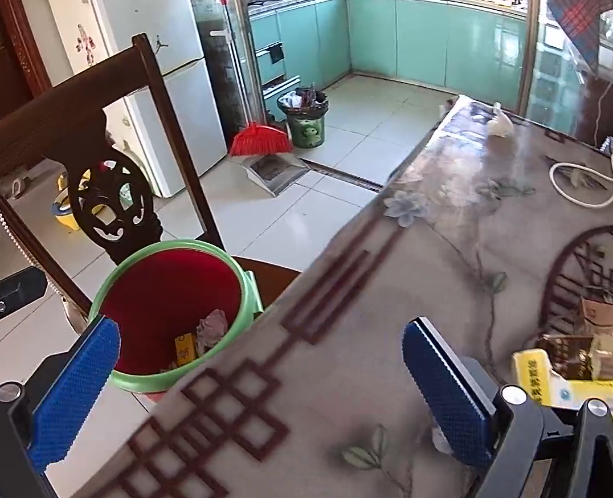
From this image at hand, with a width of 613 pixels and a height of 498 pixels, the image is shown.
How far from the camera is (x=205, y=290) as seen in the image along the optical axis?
1.881 ft

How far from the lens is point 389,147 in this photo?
1.88 meters

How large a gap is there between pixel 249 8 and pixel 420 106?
4.322ft

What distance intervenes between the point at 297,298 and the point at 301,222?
119.0cm

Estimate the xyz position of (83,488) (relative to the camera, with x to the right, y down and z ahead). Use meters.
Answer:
(-0.181, 0.215, 0.203)

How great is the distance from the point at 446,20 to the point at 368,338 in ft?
8.33

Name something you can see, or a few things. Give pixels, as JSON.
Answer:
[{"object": "white cable", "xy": [593, 184]}]

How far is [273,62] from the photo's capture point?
193.6 centimetres

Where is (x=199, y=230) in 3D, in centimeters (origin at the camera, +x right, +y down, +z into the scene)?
(-48.4, -8.2, 154.1)

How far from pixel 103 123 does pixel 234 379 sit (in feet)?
1.67

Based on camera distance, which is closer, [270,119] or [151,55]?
[151,55]

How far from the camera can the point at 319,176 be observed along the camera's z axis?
1.74m

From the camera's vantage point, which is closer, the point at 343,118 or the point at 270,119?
the point at 270,119

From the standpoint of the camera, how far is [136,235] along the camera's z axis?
2.092 ft

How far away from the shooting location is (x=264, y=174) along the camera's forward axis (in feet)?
5.73

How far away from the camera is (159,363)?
0.58m

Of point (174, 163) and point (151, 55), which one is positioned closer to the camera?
point (151, 55)

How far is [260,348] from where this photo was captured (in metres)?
0.31
